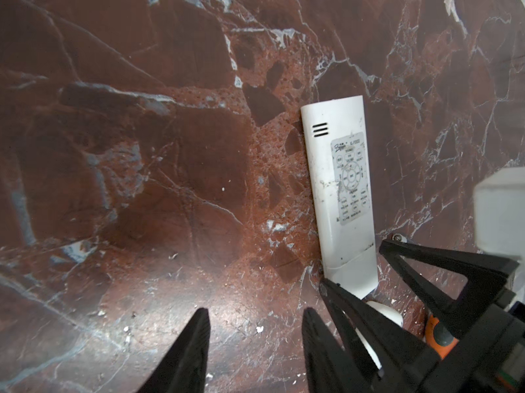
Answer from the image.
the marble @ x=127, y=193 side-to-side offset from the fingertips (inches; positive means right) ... -2.6
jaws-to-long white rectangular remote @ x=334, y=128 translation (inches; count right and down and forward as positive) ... [2.3, -2.2, 3.9]
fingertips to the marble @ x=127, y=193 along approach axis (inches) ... 1.7
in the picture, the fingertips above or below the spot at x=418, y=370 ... above
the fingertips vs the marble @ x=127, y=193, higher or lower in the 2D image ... lower
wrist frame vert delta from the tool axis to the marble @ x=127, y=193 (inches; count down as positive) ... -1.5
